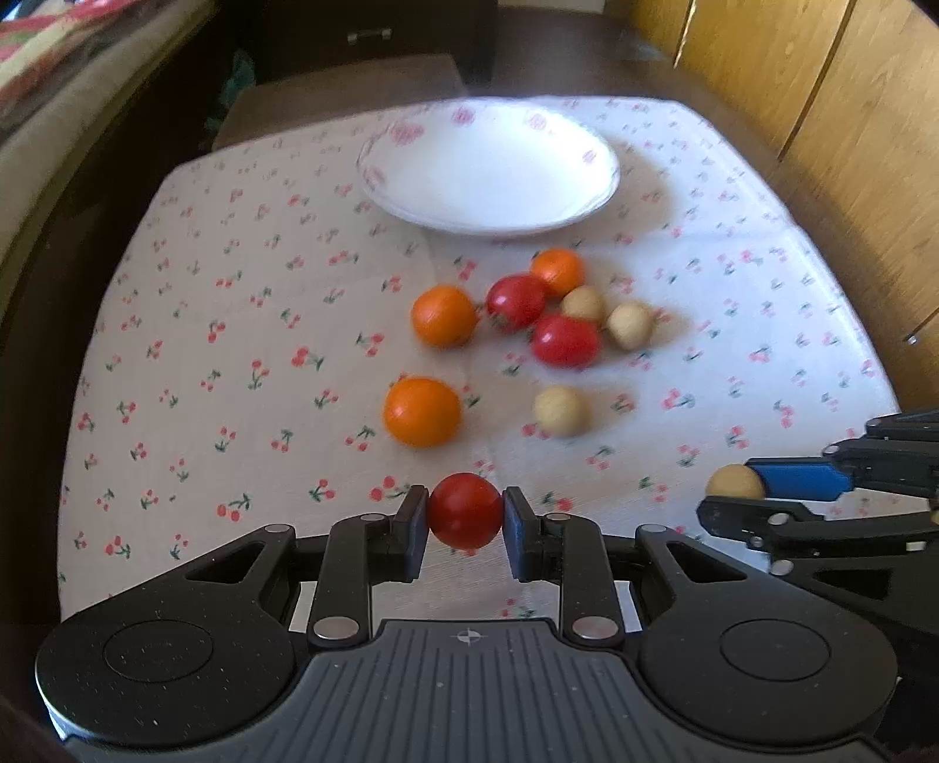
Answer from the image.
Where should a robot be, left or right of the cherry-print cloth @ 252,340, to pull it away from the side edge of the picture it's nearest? right
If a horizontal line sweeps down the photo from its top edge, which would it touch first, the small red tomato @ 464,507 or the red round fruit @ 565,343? the red round fruit
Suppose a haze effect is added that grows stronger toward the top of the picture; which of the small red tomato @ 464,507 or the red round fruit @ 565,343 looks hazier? the red round fruit
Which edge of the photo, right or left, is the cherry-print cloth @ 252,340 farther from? right
